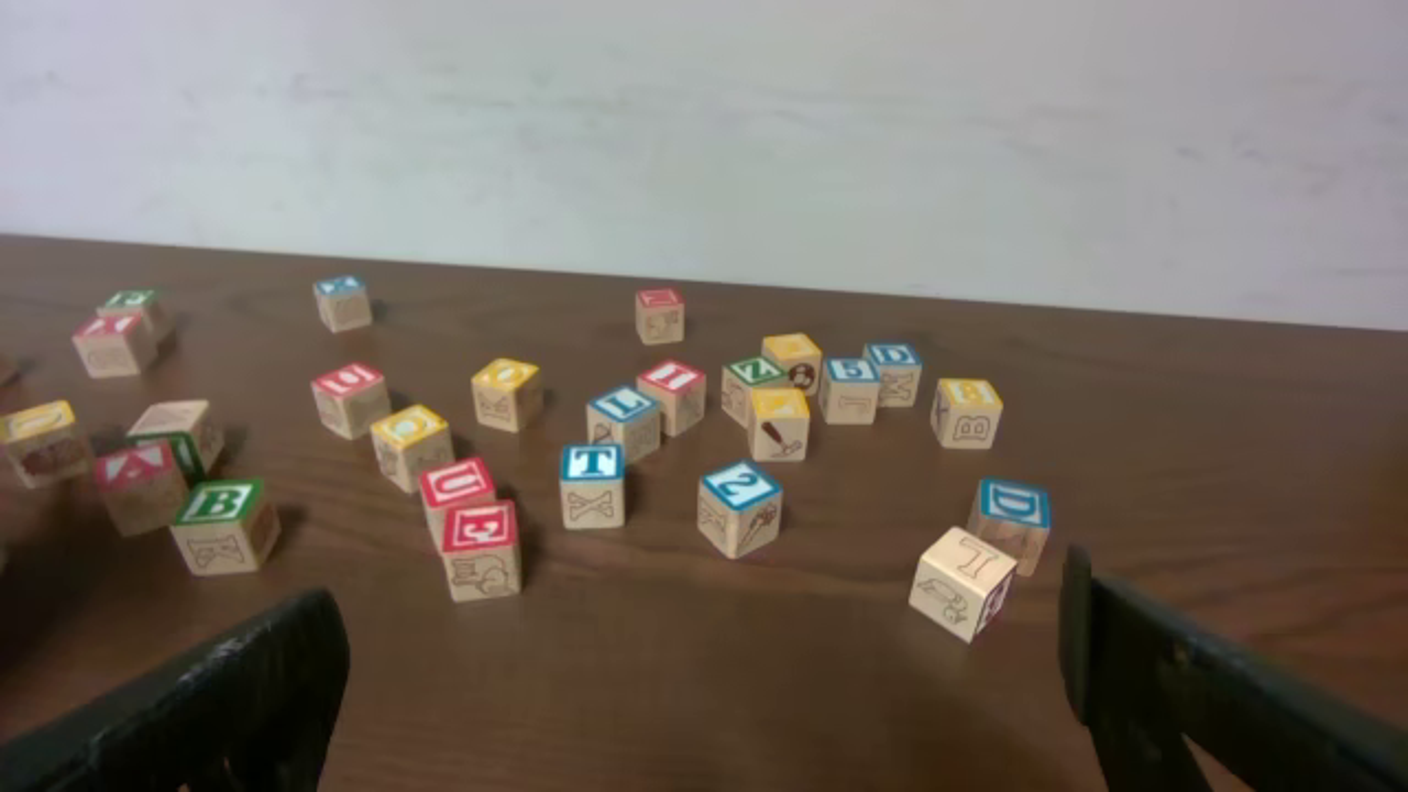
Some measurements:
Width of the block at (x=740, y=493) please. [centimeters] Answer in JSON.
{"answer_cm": 4.3}
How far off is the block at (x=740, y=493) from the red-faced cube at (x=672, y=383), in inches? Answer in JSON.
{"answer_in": 4.1}
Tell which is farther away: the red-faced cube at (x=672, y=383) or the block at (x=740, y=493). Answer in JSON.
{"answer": "red-faced cube"}
